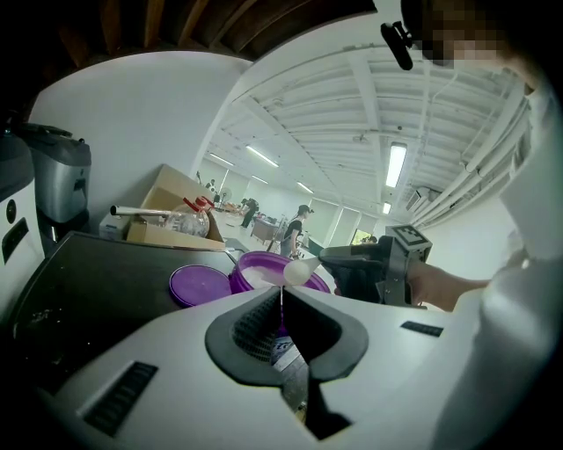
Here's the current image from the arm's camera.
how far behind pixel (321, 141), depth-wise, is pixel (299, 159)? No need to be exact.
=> roughly 1.1 metres
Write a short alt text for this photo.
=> A wrist-camera view of a white scoop held by a gripper over an open purple tub in a bright workshop.
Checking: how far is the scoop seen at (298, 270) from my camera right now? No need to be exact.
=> roughly 0.2 metres
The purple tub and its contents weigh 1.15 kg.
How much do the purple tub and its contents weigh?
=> 1.15 kg
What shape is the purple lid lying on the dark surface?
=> Round
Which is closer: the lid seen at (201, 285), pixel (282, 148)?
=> the lid seen at (201, 285)
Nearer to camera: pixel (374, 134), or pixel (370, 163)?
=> pixel (374, 134)
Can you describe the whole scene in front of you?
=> Your dark gripper jaws point over a white surface toward an open purple tub, where another black gripper holds a white scoop. A cardboard box with assorted items sits to the left, and a person in pale clothing is close by on the right. Behind them is a large white room with ceiling lights and other people.
